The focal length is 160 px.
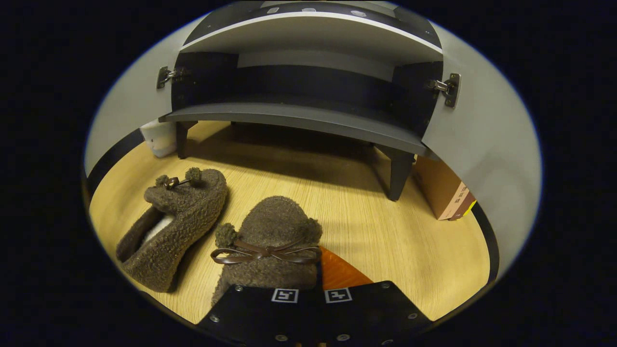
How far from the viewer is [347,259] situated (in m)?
0.164

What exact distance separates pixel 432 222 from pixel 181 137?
559 millimetres

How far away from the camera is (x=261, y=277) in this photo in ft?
0.260

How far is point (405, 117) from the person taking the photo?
26.1 centimetres

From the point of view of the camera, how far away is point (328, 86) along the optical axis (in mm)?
358

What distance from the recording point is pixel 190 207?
123 mm

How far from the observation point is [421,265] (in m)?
0.148

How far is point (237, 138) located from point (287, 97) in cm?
18.0

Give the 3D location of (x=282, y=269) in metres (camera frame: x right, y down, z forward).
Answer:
(-0.019, 0.074, 0.089)

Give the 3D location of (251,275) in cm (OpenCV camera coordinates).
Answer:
(-4.0, 7.7, 7.9)

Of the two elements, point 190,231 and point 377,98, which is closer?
point 190,231

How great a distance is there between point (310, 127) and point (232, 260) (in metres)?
0.177

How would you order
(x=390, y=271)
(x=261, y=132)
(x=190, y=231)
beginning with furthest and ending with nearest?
(x=261, y=132)
(x=390, y=271)
(x=190, y=231)

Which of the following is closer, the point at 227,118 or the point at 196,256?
the point at 196,256

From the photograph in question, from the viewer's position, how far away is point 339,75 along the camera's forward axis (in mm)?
328

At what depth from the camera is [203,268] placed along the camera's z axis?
11.7cm

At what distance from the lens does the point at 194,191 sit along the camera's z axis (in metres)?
0.140

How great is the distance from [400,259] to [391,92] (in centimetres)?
44.9

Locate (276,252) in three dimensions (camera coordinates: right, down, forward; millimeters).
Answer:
(-25, 66, 103)

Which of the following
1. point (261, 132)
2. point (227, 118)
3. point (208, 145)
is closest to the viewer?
point (227, 118)

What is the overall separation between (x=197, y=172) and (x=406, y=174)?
300 mm

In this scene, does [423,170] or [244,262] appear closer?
[244,262]

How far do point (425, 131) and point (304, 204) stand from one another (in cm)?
22.0
